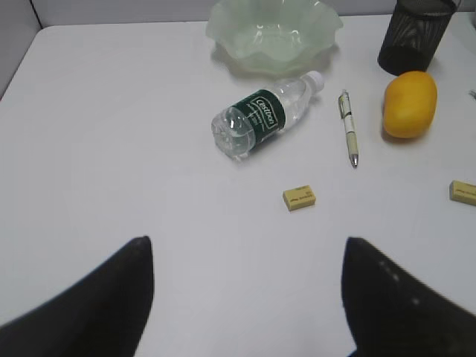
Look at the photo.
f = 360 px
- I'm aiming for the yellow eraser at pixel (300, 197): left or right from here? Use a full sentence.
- With the gripper as reference, the yellow eraser at pixel (300, 197) sits to the right.
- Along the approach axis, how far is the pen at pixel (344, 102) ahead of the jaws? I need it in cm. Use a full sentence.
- Projected onto the approach axis, the distance from the fingertips to the pen at pixel (344, 102) comes to 42.0 cm.
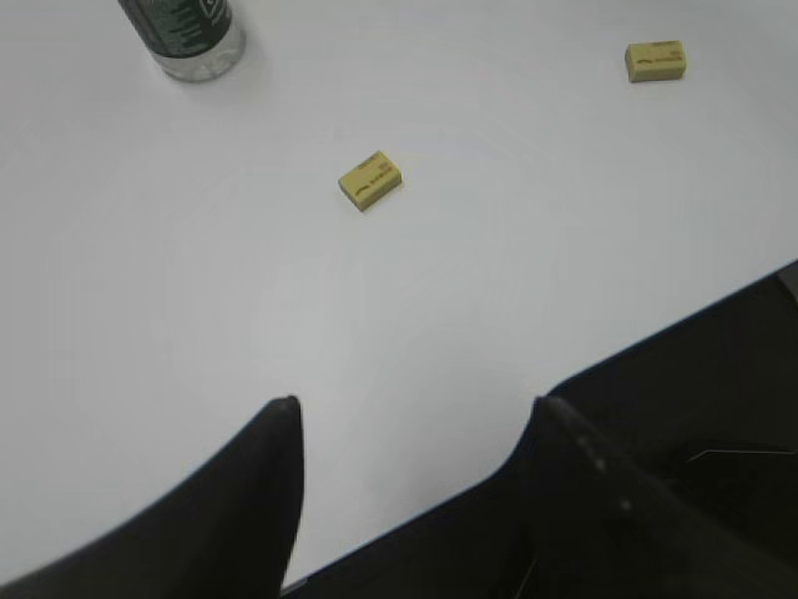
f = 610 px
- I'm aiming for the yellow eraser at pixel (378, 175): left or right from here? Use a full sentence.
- With the gripper as reference, the yellow eraser at pixel (378, 175) sits to the left.
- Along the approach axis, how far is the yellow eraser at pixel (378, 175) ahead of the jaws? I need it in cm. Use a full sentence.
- Projected onto the approach axis, the distance from the fingertips to the yellow eraser at pixel (378, 175) comes to 25.6 cm.
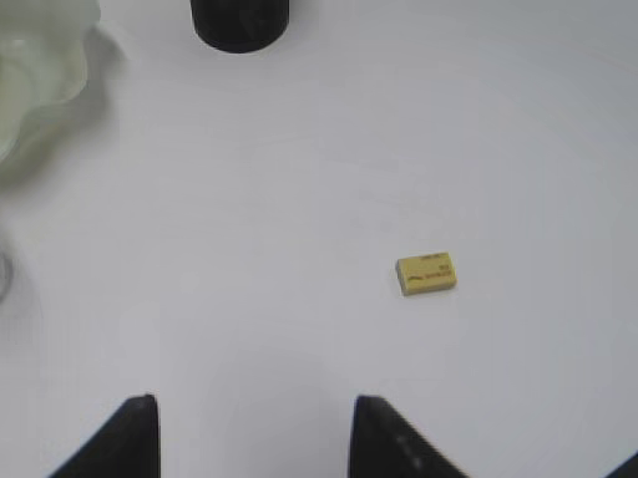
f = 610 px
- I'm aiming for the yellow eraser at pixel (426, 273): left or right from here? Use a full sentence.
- With the gripper as reference, the yellow eraser at pixel (426, 273) sits to the right.
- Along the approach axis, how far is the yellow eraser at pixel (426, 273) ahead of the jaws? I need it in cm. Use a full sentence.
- Projected onto the approach axis, the distance from the fingertips to the yellow eraser at pixel (426, 273) comes to 25.4 cm.
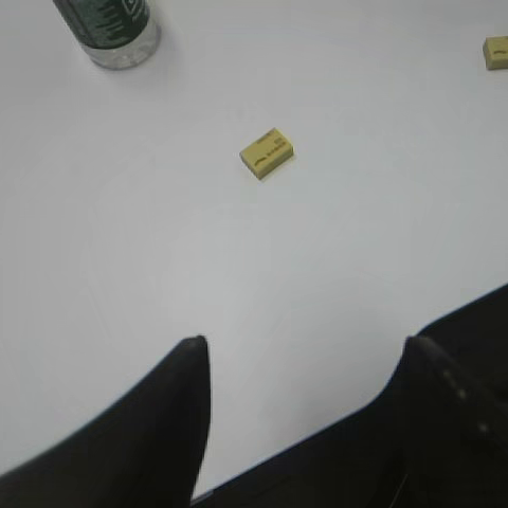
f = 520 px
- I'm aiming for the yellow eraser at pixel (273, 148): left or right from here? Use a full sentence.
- With the gripper as reference, the yellow eraser at pixel (273, 148) sits to the left.
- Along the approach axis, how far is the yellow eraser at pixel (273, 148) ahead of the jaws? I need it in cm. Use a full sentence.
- Projected onto the approach axis, the distance from the fingertips to the yellow eraser at pixel (273, 148) comes to 25.6 cm.
